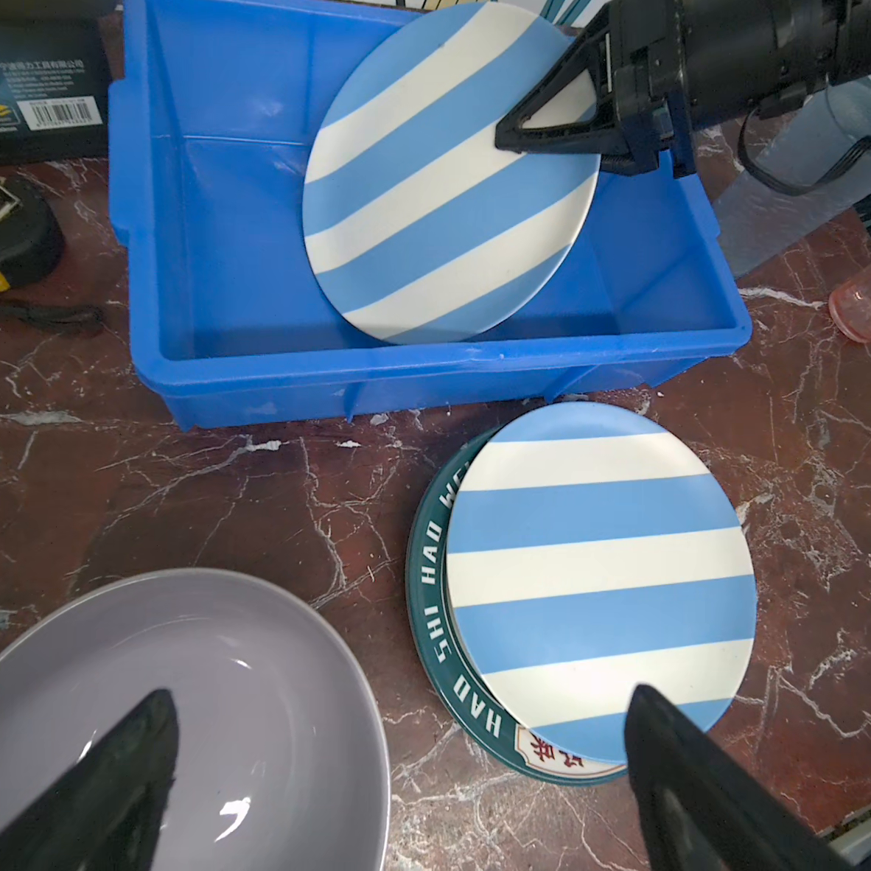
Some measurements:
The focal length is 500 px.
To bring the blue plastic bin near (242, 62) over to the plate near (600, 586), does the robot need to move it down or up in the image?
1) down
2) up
1)
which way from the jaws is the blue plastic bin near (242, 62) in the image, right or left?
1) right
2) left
2)
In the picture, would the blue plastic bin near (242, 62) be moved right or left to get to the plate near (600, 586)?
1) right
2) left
1)
